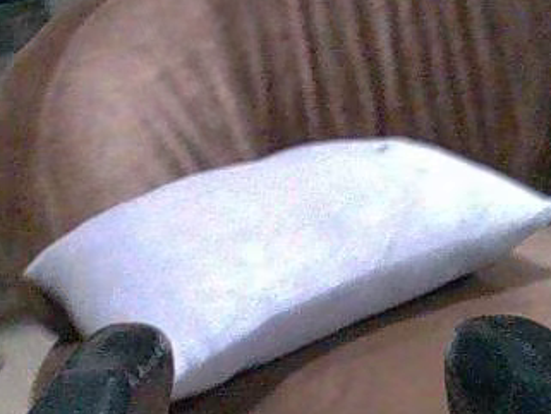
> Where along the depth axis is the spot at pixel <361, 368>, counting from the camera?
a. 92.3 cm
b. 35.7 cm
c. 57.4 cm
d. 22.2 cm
c.
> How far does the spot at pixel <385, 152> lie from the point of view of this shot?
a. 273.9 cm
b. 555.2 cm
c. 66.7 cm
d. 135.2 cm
c.
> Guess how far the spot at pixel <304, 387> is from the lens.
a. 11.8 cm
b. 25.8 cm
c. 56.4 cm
c.
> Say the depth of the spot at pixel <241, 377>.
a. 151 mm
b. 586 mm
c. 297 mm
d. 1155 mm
b.
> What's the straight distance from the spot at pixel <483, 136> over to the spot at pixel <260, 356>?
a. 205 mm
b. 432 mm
b.
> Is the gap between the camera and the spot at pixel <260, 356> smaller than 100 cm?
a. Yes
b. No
a.
